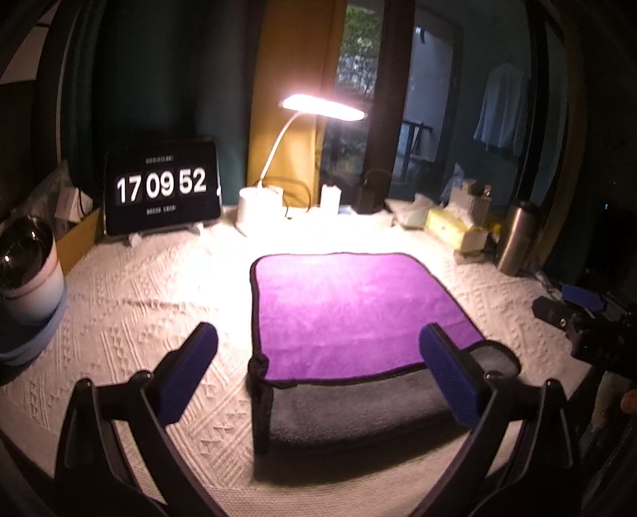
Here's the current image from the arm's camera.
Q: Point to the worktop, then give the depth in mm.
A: column 151, row 318, 236 mm
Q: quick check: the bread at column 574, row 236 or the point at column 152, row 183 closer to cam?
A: not in view
